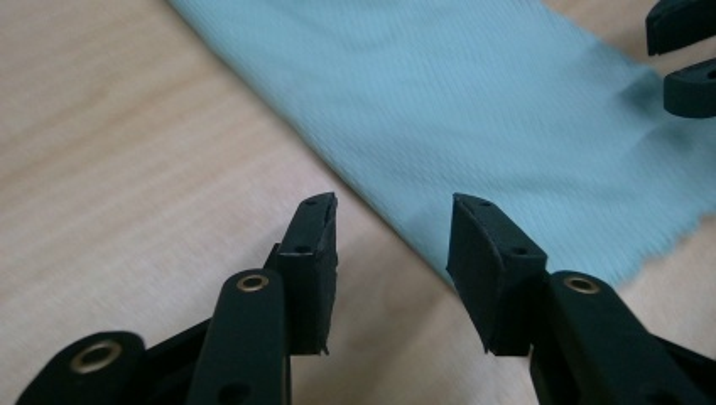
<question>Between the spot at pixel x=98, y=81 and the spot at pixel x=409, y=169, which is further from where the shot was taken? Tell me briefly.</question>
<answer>Looks like the spot at pixel x=98, y=81.</answer>
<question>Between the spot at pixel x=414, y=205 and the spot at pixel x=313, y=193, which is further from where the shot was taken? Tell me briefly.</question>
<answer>Looks like the spot at pixel x=313, y=193.</answer>
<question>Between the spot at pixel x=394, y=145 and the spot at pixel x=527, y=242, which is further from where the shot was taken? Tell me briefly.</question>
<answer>Looks like the spot at pixel x=394, y=145.</answer>
